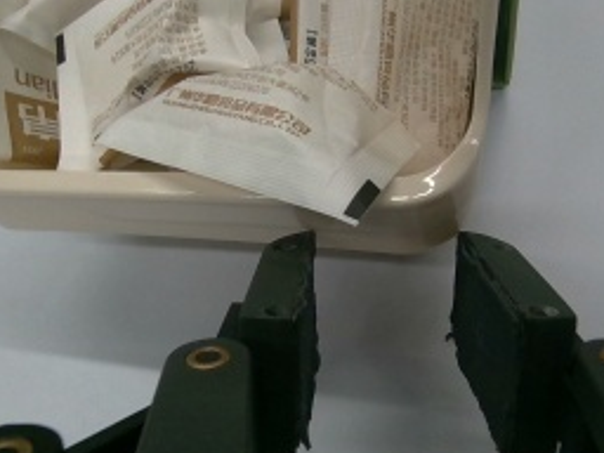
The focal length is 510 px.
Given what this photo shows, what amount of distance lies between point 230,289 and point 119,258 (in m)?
0.045

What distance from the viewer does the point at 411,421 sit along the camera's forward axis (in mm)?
118

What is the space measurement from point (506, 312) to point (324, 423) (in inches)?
2.65

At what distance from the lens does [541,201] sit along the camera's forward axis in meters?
0.146

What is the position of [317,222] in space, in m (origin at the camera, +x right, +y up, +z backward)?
(0.003, 0.001, -0.099)

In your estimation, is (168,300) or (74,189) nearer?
(74,189)

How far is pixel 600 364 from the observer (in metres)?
0.064

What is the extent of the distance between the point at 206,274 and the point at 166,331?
0.069 ft

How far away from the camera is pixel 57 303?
0.172 meters

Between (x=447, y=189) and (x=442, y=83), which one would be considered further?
(x=442, y=83)

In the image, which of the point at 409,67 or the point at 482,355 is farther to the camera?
the point at 409,67

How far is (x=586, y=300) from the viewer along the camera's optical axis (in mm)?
124

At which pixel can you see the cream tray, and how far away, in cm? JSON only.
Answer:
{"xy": [199, 201], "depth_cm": 9.8}

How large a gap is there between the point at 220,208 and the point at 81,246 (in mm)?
106

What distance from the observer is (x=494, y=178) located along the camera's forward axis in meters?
0.155

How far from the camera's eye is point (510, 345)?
71mm

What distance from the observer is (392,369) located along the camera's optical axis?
128mm

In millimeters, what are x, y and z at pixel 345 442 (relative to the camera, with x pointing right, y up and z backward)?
(10, -51, -120)
